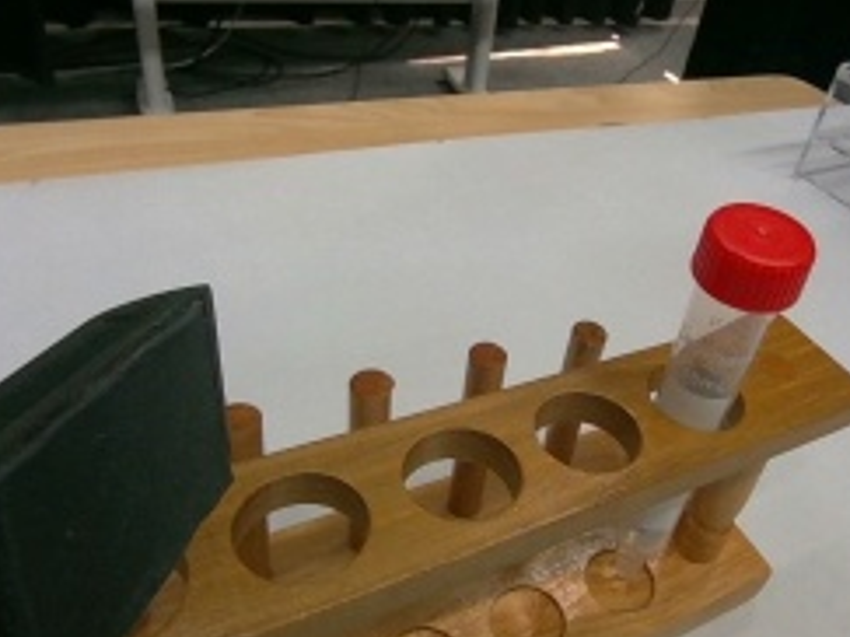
> If the robot picked up the red screw cap seen at 757,250 and carried it over to the wooden tube rack seen at 383,603, would it move up or down in the image?
down
> In relation to the wooden tube rack seen at 383,603, is the red screw cap seen at 757,250 right or left in the image?
right
> For grasp planning: is the width of the red screw cap seen at 757,250 less than 0.009 meters?
no
